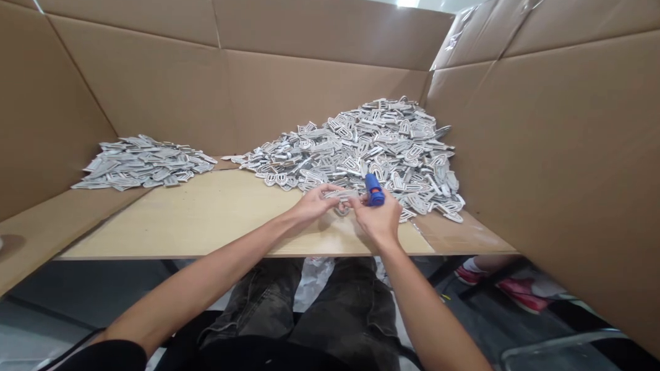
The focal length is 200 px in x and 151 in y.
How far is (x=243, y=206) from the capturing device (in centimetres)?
45.7

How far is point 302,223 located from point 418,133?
0.55 meters

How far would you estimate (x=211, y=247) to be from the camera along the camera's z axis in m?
0.34

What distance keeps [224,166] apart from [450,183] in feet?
2.38

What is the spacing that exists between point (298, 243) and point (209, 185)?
366mm

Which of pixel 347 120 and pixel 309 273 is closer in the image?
pixel 347 120

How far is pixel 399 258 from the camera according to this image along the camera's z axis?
1.013 ft

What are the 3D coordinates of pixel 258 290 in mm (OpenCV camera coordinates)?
(-151, 292, 384)

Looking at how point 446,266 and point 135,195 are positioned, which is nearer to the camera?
point 135,195

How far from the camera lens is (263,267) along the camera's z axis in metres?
0.42

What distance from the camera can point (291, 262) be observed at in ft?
1.56

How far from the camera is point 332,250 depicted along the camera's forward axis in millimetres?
366

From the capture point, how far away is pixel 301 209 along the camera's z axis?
1.158 ft

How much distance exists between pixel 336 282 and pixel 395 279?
300 millimetres

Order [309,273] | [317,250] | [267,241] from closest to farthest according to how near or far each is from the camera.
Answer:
[267,241] → [317,250] → [309,273]

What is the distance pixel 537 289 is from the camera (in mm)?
1070

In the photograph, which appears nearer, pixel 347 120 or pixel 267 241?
pixel 267 241

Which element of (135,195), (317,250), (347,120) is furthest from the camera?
(347,120)

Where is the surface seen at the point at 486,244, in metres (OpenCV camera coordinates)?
(0.333, 0.168, 0.438)

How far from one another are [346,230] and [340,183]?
0.721 feet

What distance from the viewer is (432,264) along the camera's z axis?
125.5 cm

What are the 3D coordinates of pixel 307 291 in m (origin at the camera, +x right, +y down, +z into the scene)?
(-0.101, 0.618, 0.816)

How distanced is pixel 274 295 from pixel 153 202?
399 millimetres
